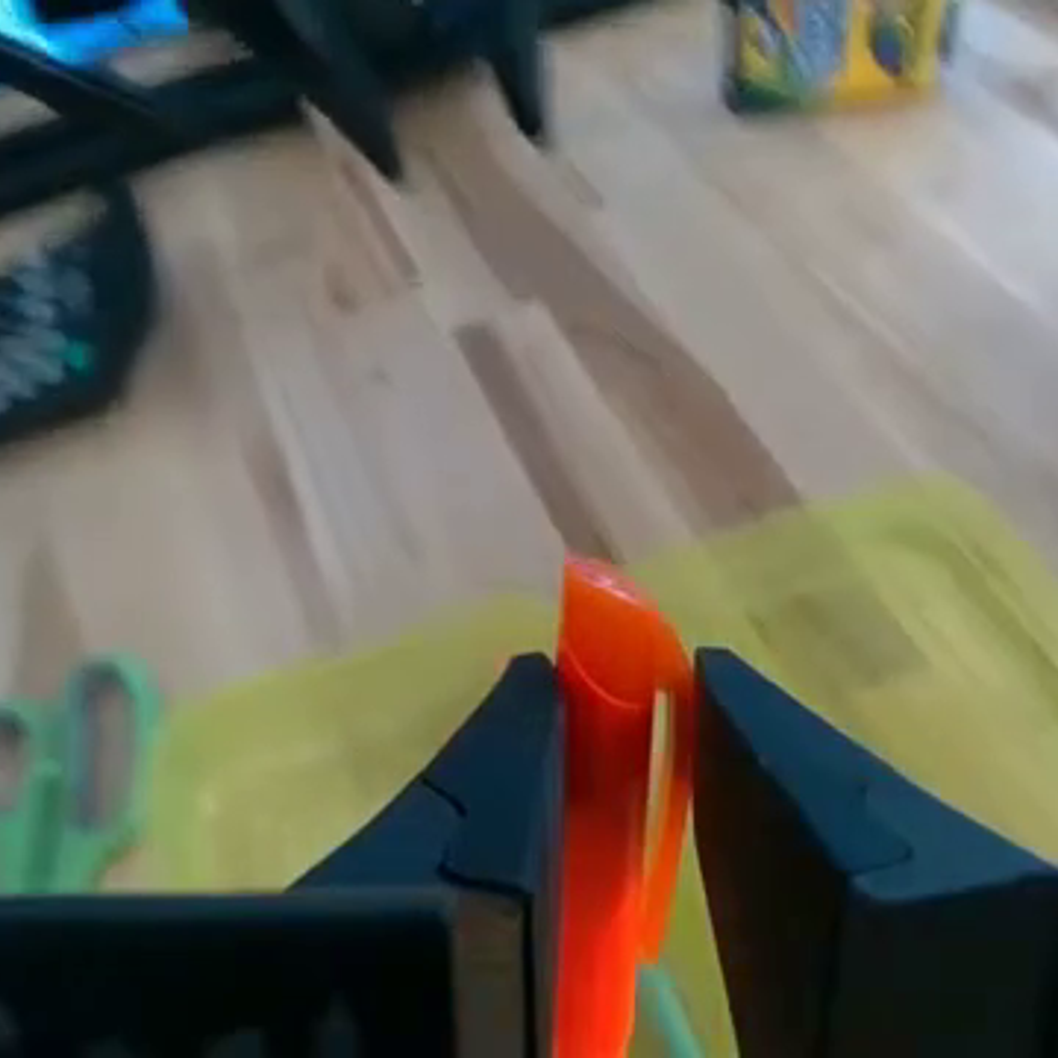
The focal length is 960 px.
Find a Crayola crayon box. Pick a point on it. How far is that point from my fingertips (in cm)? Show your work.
Where the fingertips would meet: pixel (627, 695), depth ≈ 10.9 cm
Crayola crayon box: pixel (821, 54), depth ≈ 48.4 cm
Forward = object depth - fingertip depth = 48.4 - 10.9 = 37.5 cm
Right of the fingertips ≈ 13.6 cm
Down from the fingertips ≈ -26.3 cm
Total distance = sqrt(forward^2 + right^2 + down^2) = sqrt(37.5^2 + 13.6^2 + (-26.3)^2) = 47.8 cm
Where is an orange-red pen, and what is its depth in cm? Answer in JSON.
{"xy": [624, 665], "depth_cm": 10.1}
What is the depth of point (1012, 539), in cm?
33.5
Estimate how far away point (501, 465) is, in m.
0.39
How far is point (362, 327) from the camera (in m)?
0.45
